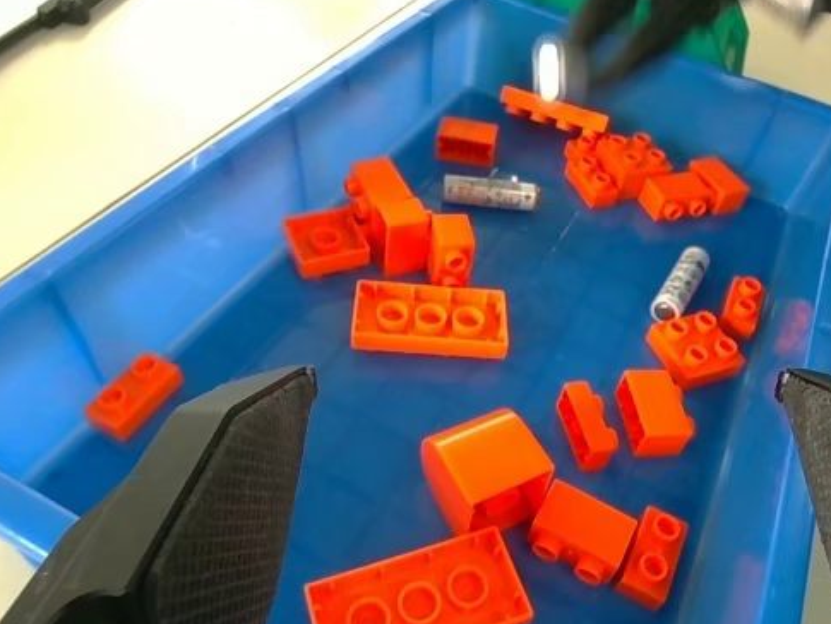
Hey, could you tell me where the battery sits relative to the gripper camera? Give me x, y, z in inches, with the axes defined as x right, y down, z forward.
0.4, -2.7, 12.4
